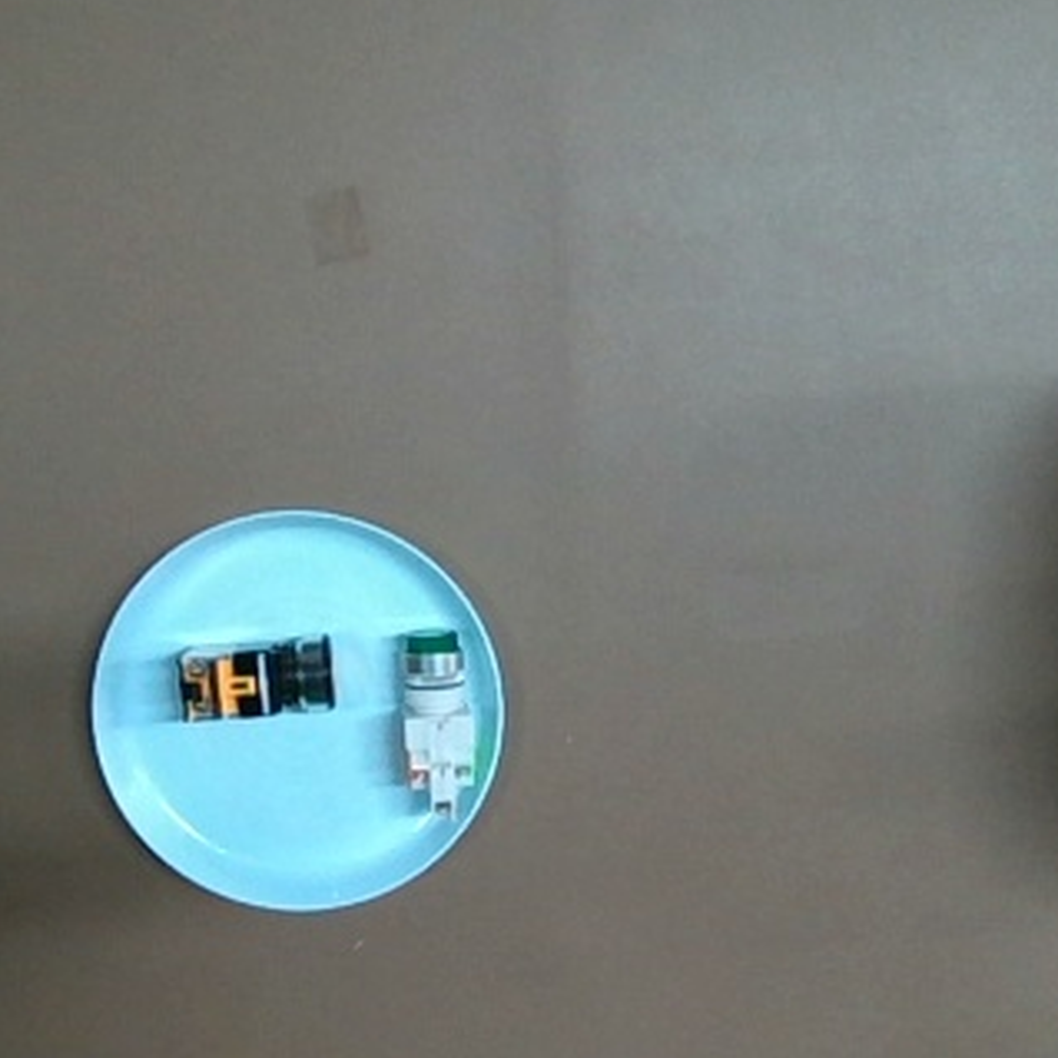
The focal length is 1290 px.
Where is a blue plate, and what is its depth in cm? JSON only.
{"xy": [286, 810], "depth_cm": 60.2}
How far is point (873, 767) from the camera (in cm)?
60.2
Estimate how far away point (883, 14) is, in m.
0.541
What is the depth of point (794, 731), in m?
0.599
